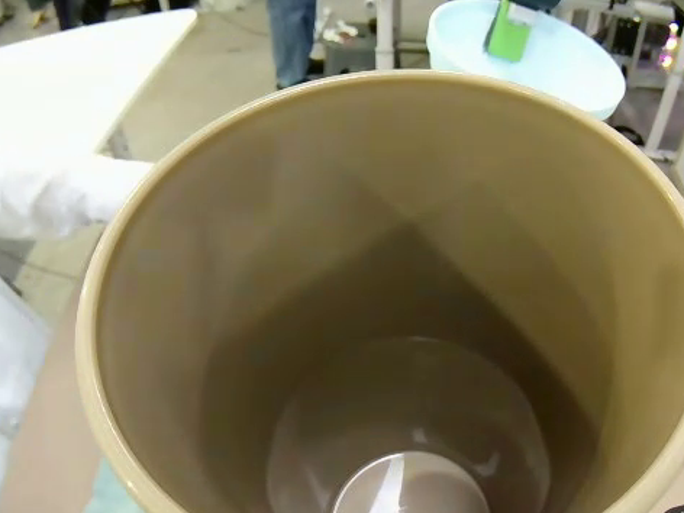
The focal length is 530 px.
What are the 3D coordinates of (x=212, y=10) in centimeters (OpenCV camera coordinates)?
(-94.4, -176.6, 343.9)

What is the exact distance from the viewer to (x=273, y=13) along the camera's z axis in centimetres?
210.4

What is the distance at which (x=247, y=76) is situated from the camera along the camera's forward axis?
2671 millimetres

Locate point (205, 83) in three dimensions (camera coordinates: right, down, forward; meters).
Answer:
(-0.737, -0.928, 2.660)

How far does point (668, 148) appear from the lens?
205.2cm

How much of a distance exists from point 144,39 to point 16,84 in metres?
0.282

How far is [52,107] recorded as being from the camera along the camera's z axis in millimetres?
788

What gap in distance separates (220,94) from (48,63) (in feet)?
5.469

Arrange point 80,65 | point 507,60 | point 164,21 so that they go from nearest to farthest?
point 507,60 → point 80,65 → point 164,21

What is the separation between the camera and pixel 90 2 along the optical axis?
109.20 inches

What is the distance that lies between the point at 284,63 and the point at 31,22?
286.8cm

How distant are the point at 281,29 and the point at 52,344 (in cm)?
200.5

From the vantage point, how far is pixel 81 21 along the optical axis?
2827mm

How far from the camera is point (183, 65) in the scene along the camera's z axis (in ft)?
9.334

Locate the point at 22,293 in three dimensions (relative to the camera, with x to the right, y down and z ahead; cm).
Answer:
(-115.7, 12.0, 166.1)

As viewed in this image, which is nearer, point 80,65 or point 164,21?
point 80,65

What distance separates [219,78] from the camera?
268.4cm

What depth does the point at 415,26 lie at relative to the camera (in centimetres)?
292.2

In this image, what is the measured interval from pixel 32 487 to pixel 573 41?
513 mm

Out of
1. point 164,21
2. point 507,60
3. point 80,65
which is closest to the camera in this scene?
point 507,60

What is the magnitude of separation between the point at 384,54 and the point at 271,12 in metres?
0.630

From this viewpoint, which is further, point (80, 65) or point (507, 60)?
point (80, 65)
